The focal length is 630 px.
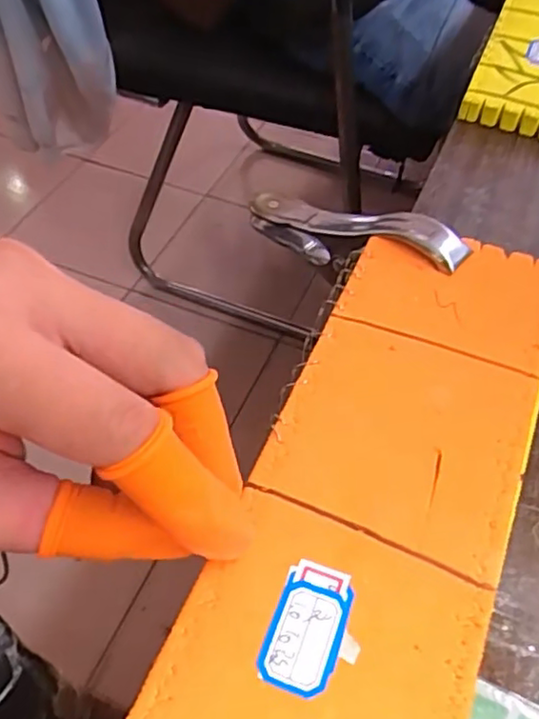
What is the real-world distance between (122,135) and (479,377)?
1345mm

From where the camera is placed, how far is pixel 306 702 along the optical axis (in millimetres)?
162

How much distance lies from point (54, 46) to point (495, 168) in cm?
73.3

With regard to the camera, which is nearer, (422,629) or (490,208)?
(422,629)

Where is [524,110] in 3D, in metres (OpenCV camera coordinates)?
(0.146, -0.142, 0.354)

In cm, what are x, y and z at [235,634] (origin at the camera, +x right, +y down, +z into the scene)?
(-0.9, 7.6, 17.3)

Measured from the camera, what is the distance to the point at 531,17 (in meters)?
0.417

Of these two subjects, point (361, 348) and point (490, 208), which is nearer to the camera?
point (361, 348)

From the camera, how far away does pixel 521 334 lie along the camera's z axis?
236 millimetres

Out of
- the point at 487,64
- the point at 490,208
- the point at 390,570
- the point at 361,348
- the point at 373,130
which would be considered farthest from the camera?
the point at 373,130

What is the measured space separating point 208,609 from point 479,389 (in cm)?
11.8

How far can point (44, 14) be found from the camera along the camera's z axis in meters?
0.818

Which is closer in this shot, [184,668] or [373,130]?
[184,668]

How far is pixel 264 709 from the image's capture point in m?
0.162

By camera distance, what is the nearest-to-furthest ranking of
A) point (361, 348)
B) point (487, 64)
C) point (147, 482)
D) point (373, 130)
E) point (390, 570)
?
1. point (147, 482)
2. point (390, 570)
3. point (361, 348)
4. point (487, 64)
5. point (373, 130)

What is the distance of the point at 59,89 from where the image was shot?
909mm

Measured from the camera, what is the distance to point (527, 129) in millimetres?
357

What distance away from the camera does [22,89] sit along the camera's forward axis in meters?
0.922

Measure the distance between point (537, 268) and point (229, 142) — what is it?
1217mm

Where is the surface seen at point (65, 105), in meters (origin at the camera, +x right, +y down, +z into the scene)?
(-0.302, -0.377, 0.952)

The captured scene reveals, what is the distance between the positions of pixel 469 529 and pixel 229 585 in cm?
7.4

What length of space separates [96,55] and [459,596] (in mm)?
887

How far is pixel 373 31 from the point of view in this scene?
730 millimetres
